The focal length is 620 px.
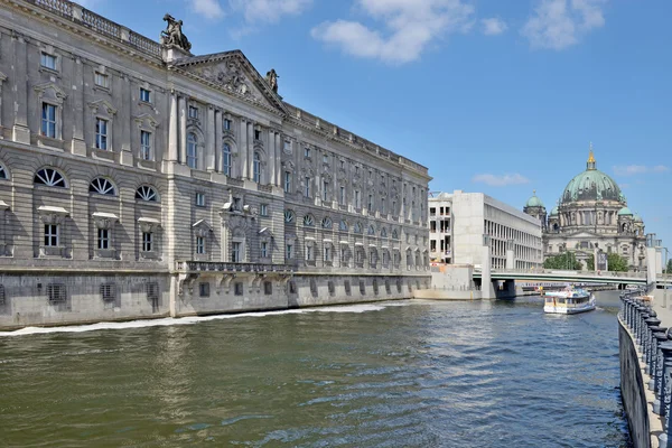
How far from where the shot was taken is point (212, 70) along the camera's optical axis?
195ft

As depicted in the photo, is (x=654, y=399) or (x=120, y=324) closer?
(x=654, y=399)

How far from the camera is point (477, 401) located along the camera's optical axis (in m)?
24.7

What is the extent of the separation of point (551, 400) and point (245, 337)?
21663 millimetres

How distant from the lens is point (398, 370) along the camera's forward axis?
30.8 meters

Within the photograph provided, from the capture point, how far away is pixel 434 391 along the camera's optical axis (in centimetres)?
2627

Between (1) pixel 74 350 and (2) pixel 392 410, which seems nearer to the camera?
(2) pixel 392 410

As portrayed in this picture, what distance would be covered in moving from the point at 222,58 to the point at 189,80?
5277mm

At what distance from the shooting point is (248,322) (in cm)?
5175

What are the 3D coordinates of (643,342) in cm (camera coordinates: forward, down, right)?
(2070, 396, 1030)

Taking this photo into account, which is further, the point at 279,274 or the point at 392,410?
the point at 279,274

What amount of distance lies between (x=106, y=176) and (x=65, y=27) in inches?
438

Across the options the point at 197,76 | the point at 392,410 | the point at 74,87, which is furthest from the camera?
the point at 197,76

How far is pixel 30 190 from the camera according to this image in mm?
41812

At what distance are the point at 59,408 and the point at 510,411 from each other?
1625 centimetres

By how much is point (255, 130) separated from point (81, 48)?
22832 mm

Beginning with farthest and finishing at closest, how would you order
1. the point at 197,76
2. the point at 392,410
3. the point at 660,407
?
the point at 197,76 → the point at 392,410 → the point at 660,407

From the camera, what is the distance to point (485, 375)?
30.4m

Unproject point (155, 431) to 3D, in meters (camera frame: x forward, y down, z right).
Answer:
(19.06, 6.41, -5.58)

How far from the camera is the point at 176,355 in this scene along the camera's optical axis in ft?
108

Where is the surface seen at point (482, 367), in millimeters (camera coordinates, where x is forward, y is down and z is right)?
(32594, 7590, 7708)

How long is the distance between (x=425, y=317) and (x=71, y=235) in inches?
1353

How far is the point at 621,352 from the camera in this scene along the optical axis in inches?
1141
